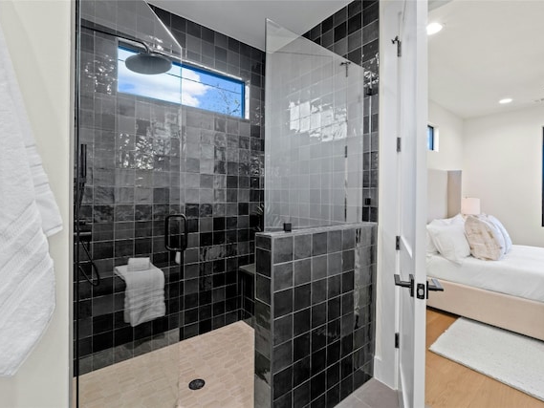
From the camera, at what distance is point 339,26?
2188 millimetres

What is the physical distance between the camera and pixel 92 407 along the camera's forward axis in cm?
127

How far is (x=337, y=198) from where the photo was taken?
1898 mm

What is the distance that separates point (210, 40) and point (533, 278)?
150 inches

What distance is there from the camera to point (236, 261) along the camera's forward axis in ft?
9.09

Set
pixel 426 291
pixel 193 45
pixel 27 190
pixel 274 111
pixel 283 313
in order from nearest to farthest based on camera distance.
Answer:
1. pixel 27 190
2. pixel 426 291
3. pixel 283 313
4. pixel 274 111
5. pixel 193 45

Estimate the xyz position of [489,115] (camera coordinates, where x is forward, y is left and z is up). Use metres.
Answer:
(4.58, -3.80, 1.56)

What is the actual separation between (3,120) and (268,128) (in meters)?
1.24

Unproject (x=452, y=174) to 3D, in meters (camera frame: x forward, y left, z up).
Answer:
(4.45, -3.07, 0.51)

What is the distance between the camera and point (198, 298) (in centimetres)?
249

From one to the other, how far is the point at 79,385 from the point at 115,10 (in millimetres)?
1841

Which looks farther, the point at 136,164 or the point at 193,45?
the point at 193,45

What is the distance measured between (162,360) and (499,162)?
5665 mm

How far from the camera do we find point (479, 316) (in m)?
2.75

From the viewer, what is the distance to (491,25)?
226 centimetres

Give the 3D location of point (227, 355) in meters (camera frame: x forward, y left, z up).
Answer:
(2.15, 0.37, -1.25)

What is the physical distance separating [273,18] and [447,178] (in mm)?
3812

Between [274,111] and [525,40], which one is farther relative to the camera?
[525,40]

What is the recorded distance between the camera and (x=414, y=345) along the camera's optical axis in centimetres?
105

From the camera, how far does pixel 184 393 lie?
5.67ft

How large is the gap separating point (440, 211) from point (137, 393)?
4.46 meters

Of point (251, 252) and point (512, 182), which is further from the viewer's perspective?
point (512, 182)

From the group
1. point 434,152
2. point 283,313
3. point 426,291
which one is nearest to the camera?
point 426,291
